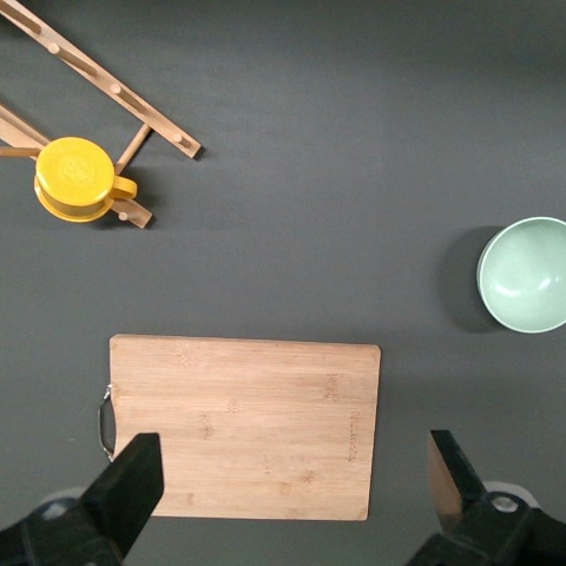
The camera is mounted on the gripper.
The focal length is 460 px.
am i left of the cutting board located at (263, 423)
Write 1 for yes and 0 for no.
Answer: 0
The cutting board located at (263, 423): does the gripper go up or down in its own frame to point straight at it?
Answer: down
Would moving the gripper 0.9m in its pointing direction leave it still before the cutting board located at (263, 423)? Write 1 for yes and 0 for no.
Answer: 0
